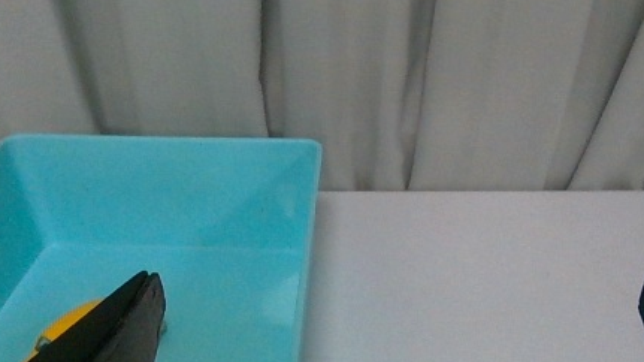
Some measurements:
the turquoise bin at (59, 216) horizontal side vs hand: Left.
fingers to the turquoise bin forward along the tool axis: 298mm.
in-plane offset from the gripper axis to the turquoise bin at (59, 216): Left by 226mm; down by 206mm.
